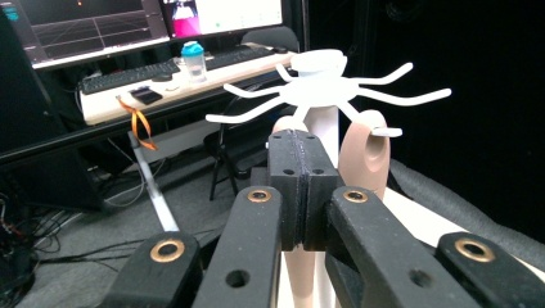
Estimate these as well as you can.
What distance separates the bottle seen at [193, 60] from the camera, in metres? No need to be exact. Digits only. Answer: 1.16
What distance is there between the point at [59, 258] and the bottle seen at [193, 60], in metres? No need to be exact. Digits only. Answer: 1.22
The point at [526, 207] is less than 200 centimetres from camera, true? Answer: Yes.
